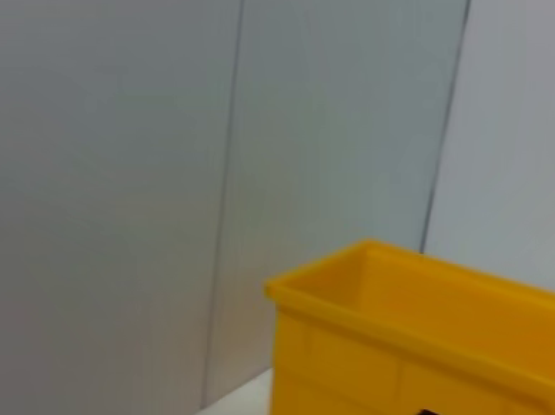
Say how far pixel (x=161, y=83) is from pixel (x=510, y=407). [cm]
The 3D distance between pixel (x=161, y=83) and pixel (x=510, y=407) comes to 26.1 centimetres.

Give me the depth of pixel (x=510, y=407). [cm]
The photo places pixel (x=510, y=407) at a depth of 48.0 centimetres.

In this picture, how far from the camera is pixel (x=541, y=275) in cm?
Pixel (x=541, y=275) sits 91.5 centimetres from the camera.

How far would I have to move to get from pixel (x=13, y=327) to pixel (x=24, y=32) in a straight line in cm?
Straight-line distance, pixel (x=13, y=327) to pixel (x=24, y=32): 14.8 centimetres.

